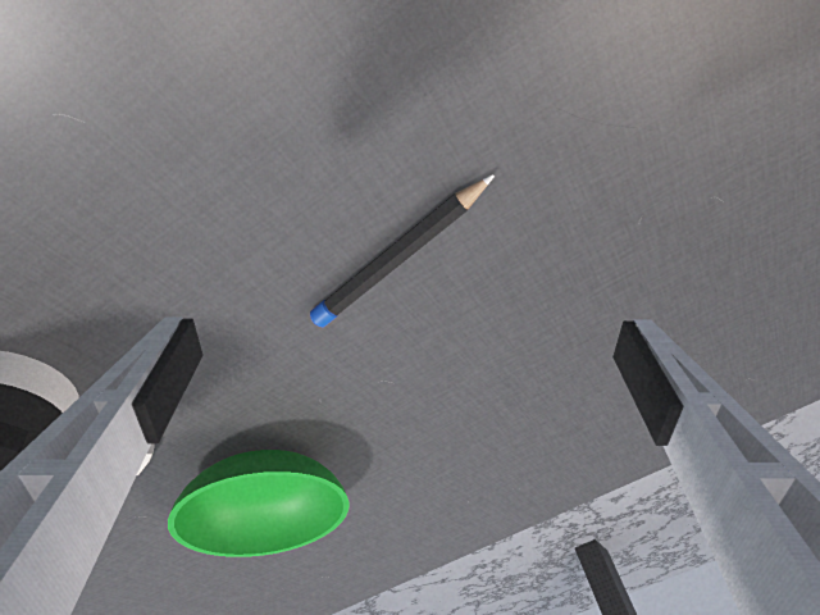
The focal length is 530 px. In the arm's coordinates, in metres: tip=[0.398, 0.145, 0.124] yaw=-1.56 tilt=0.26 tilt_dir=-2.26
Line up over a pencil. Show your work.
Pencil: pixel (397, 253)
Going straight down, the gripper lands at: (359, 157)
Error right in the image ≈ 0.012 m
Error up in the image ≈ -0.036 m
Image right, in the arm's axes = (cos(yaw), sin(yaw)) = (cos(-1.56), sin(-1.56)) = (0.011, -1.000)
Image up, in the arm's axes = (-sin(yaw), cos(yaw)) = (1.000, 0.011)
Move = error right × image right + error up × image up = 0.012 × (0.011, -1.000) + (-0.036) × (1.000, 0.011) = (-0.036, -0.012) m
Goal = tip + move = (0.398, 0.145) + (-0.036, -0.012) = (0.362, 0.133) m
Length of the move = √((-0.036)² + (-0.012)²) = 0.038 m
Lined up before the move (within 0.02 m)? 0.038 ≥ 0.02, so no
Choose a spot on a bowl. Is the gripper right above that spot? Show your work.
Bowl: pixel (258, 505)
Going straight down, the gripper lands at: (359, 157)
Error right in the image ≈ -0.072 m
Error up in the image ≈ -0.211 m
Image right, in the arm's axes = (cos(yaw), sin(yaw)) = (cos(-1.56), sin(-1.56)) = (0.011, -1.000)
Image up, in the arm's axes = (-sin(yaw), cos(yaw)) = (1.000, 0.011)
Move = error right × image right + error up × image up = -0.072 × (0.011, -1.000) + (-0.211) × (1.000, 0.011) = (-0.212, 0.070) m
Goal = tip + move = (0.398, 0.145) + (-0.212, 0.070) = (0.186, 0.215) m
Length of the move = √((-0.212)² + 0.070²) = 0.223 m
Lined up (within 0.02 m)? 0.223 ≥ 0.02, so no
